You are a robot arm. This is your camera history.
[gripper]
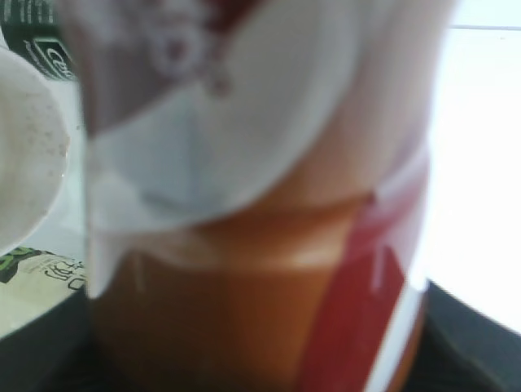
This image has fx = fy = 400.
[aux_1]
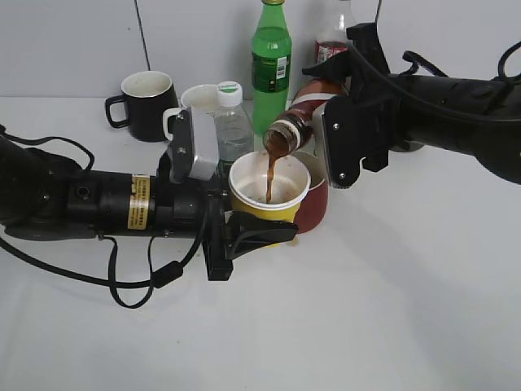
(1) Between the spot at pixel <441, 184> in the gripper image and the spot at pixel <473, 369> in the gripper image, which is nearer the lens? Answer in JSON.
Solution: {"estimate": "spot at pixel <473, 369> in the gripper image"}
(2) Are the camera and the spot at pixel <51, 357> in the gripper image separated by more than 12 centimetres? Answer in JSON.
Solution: {"estimate": false}
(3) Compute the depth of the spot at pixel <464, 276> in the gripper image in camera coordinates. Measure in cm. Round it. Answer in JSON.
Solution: {"estimate_cm": 33}
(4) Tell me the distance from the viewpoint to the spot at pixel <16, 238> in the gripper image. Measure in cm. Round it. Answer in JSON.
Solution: {"estimate_cm": 15}
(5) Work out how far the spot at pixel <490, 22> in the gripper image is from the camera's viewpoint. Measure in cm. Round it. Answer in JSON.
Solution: {"estimate_cm": 34}
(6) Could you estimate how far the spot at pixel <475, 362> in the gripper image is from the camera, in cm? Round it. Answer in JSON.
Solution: {"estimate_cm": 6}
